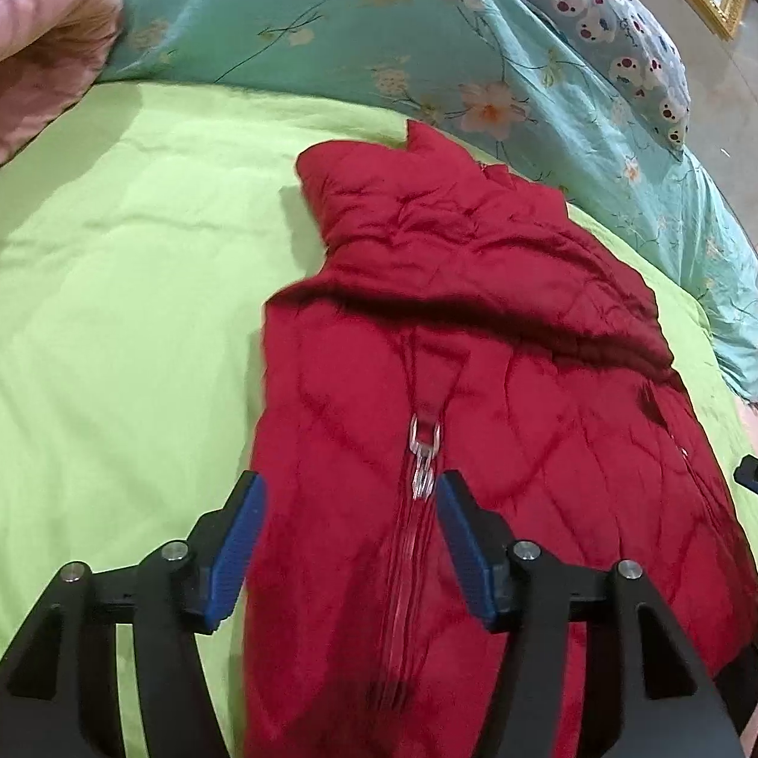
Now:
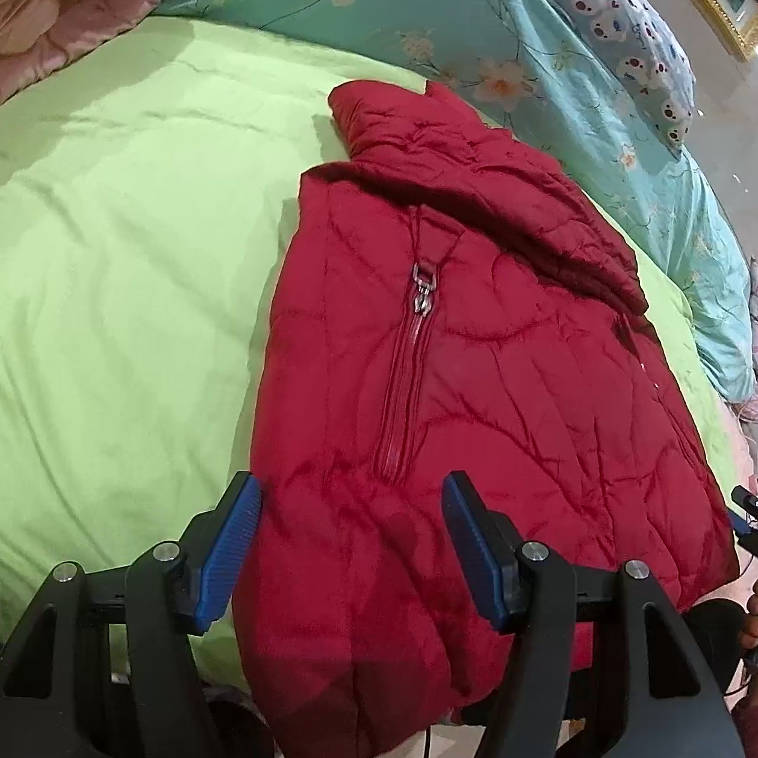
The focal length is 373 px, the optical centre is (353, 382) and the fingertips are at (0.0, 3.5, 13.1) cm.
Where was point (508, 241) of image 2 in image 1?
[520, 333]
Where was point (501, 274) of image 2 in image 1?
[515, 388]
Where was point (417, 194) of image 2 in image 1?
[409, 307]
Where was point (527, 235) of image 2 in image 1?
[543, 326]
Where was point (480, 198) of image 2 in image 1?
[485, 298]
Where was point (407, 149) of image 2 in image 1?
[392, 242]
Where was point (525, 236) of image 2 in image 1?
[541, 326]
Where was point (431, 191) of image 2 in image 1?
[426, 303]
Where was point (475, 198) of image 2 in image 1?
[480, 299]
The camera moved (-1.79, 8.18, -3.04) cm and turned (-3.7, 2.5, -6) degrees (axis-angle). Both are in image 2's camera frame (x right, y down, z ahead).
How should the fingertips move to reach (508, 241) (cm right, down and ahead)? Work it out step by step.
Match in image 1: (520, 333)
Lens distortion: too large to triangulate
Depth by eye: about 28.1 cm
Right of the camera: about 13.2 cm
Down from the camera: about -11.9 cm
Offset = (right, down, depth) - fingertips = (13.2, -11.9, 28.1) - (0.0, 3.5, 13.1) = (13.2, -15.4, 15.0) cm
Is that point where the fingertips would close? no
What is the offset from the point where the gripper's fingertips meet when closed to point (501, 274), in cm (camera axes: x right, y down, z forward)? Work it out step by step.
Match in image 1: (515, 388)
Lens distortion: too large to triangulate
Depth by eye: about 26.0 cm
Right of the camera: about 11.3 cm
Down from the camera: about -8.2 cm
Offset = (right, down, depth) - fingertips = (11.3, -8.2, 26.0) - (0.0, 3.5, 13.1) = (11.3, -11.7, 12.9) cm
Is that point where the fingertips would close? no
